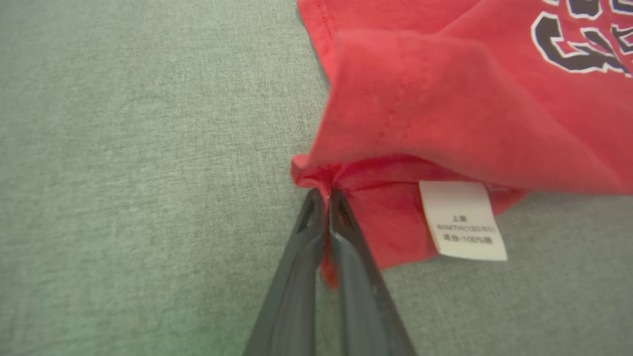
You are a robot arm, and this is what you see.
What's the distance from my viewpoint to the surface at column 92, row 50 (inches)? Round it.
Estimated at 5 in.
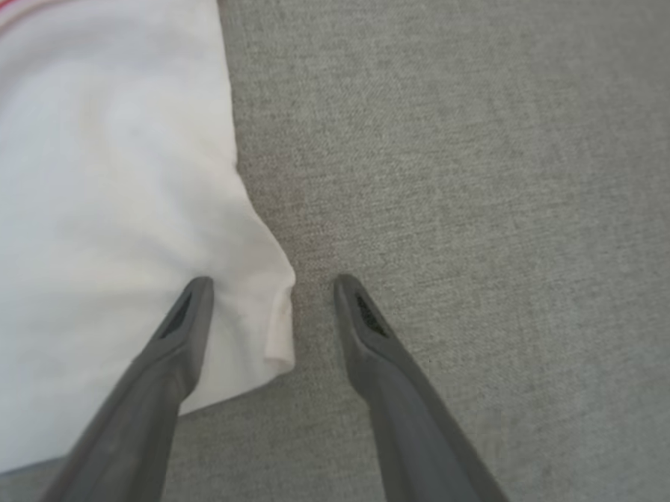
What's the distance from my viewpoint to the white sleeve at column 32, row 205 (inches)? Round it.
Estimated at 3 in.
